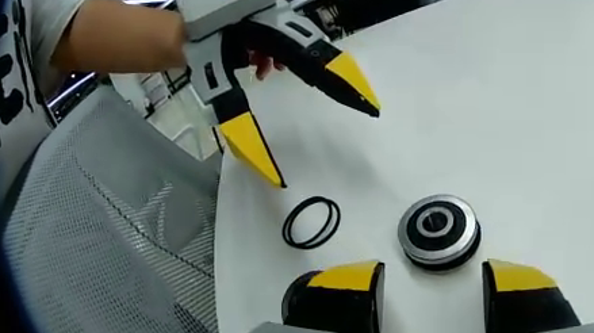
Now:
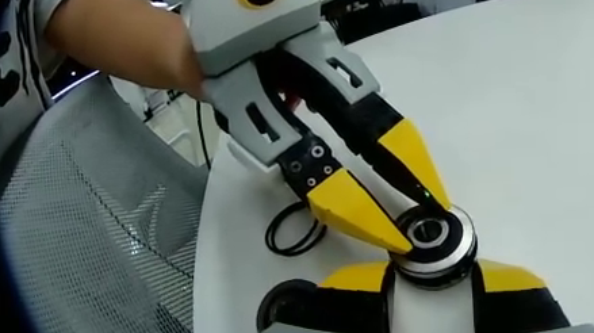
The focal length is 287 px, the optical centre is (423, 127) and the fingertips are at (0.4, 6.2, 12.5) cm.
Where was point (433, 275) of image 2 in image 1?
[439, 262]
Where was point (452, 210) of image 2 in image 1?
[456, 202]
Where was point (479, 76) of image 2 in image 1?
[479, 69]
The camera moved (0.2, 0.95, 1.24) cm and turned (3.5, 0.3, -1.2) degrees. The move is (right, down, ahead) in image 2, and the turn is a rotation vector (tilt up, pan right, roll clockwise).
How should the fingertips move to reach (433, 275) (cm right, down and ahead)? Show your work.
Same point in image 1: (439, 262)
Lens distortion: too large to triangulate
Depth ~ 11.2 cm
Right of the camera ~ 0.4 cm
Down from the camera ~ 6.4 cm
From the fingertips = (right, down, depth) - fingertips = (0.4, 6.4, 11.2) - (0.4, 6.2, 12.5) = (0.0, 0.2, -1.3) cm
Between the fingers? yes
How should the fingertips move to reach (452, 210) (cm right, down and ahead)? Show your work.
Same point in image 1: (456, 202)
Lens distortion: small
Corrected for the turn = (456, 202) rotated by (-3.5, -0.3, 1.2) degrees = (453, 222)
Disparity in y = 222 - 210 = 12 px
Pixels from centre = 222 - 127 = 95 px
Depth = (focal length * move down - pixels from centre * move ahead) / disparity = (287 * 0.95 - 95 * 1.24) / 12 = (272.65 - 117.8) / 12 = 154.85 / 12 = 12.9 cm
Right of the camera = (x - centre x) * depth / focal length = (452 - 423) * 12.9 / 287 = 1.3 cm
Down from the camera = (y - centre y) * depth / focal length = (210 - 127) * 12.9 / 287 = 3.7 cm
From the fingertips = (right, down, depth) - fingertips = (1.3, 3.7, 12.9) - (0.4, 6.2, 12.5) = (0.9, -2.5, 0.4) cm
Between the fingers? no
